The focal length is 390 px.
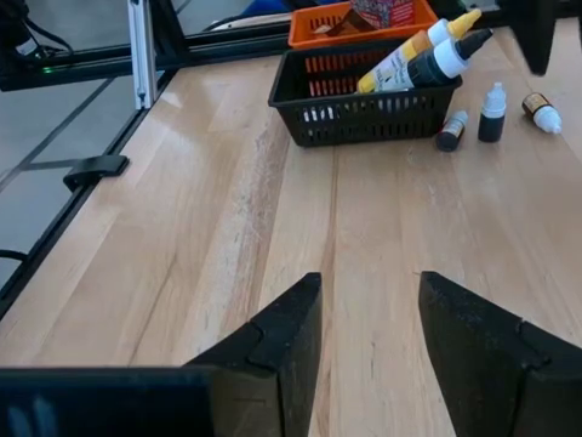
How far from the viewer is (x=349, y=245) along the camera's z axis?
274 mm

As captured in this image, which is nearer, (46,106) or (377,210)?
(377,210)

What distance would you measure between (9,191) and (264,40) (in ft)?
6.97

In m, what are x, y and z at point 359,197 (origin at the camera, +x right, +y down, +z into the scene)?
(0.054, -0.017, 0.308)

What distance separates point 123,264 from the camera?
312mm

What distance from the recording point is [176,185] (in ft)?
1.23

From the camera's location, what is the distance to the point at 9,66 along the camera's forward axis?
0.63 m

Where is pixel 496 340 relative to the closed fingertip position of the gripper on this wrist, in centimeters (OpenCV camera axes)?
(1.3, 0.1, -4.4)

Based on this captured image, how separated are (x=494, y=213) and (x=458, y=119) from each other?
0.10 m

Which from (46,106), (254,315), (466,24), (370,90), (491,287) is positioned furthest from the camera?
(46,106)

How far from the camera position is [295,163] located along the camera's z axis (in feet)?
1.18

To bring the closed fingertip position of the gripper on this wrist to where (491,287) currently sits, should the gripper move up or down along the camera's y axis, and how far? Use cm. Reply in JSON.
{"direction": "down", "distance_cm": 2.2}

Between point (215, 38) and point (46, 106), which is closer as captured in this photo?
point (215, 38)

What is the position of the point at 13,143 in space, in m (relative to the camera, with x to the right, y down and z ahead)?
(-1.674, -0.453, 2.568)

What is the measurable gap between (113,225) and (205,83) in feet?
0.86

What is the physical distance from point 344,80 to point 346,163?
0.12 meters

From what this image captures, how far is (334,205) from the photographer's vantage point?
1.007 ft

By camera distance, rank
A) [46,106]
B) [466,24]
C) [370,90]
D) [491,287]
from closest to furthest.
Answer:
[491,287], [466,24], [370,90], [46,106]

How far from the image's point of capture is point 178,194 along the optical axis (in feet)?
1.19

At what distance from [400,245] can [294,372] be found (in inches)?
8.26

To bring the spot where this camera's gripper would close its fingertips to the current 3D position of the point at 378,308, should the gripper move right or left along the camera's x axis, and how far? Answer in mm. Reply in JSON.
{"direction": "right", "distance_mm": 31}

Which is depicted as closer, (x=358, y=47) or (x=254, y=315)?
(x=254, y=315)

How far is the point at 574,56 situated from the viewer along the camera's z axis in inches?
15.65

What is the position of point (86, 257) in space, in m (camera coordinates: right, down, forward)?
(-0.159, 0.031, 0.325)

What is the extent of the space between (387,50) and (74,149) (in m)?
2.41

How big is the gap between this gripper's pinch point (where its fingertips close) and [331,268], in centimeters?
15.7

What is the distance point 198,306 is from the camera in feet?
0.87
